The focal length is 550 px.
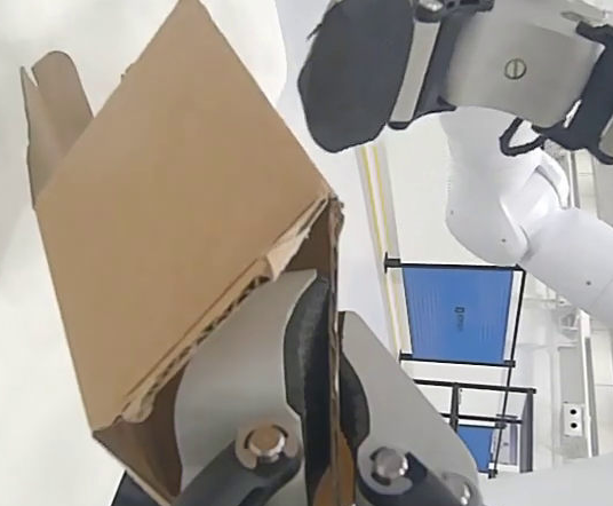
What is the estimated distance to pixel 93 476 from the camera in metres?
0.35

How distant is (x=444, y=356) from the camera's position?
13.638ft

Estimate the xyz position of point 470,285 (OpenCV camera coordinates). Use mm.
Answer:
(1186, 233, 3915)

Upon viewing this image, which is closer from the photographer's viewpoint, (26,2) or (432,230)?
(26,2)

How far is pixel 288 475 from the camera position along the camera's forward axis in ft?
0.27

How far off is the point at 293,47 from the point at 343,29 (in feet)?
7.81

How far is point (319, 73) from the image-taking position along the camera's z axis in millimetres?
202

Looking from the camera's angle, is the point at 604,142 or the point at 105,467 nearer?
the point at 604,142

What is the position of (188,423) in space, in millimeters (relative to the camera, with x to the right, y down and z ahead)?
(-21, 30, 94)

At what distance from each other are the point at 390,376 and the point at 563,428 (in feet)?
17.37

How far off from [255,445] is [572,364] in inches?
213.53

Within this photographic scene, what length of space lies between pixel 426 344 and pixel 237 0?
12.713ft

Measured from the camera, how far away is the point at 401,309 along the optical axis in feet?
14.17

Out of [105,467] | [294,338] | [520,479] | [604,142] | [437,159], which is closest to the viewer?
[294,338]

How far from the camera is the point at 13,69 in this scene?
293mm

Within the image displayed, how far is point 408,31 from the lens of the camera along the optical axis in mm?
205

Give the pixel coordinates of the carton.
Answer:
(172, 247)

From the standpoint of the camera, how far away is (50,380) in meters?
0.32
